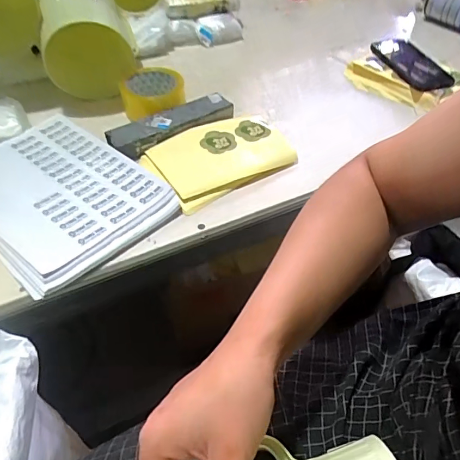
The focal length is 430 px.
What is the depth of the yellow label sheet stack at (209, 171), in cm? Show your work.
Opposite edges: (140, 163), (297, 155)
Actual size ≈ 23.3 cm
Apparent size = √((297 − 140)² + (163 − 155)²) = 157 px
Distance from the camera = focal length × actual size / apparent size = 430 × 23.3 / 157 = 63.8 cm
